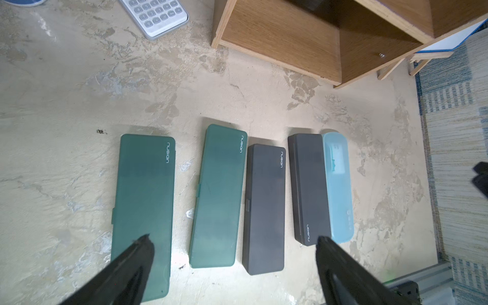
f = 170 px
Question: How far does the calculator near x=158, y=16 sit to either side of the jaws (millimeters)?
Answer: Left by 120 millimeters

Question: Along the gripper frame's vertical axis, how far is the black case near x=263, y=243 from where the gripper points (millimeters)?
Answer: Down by 164 millimeters

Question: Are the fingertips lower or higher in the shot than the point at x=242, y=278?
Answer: Higher

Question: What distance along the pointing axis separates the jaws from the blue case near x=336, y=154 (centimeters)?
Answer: 26.2 centimeters

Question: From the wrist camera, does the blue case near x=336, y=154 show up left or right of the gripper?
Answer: Right

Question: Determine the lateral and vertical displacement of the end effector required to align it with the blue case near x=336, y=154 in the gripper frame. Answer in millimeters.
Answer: Right by 217 millimeters / down by 90 millimeters

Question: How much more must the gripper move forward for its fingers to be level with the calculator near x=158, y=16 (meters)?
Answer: 0.259 meters

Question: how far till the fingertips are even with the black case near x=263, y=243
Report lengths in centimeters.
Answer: 11.9 centimeters

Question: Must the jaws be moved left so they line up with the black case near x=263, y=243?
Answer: No

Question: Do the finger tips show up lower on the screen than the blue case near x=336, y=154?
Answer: Yes

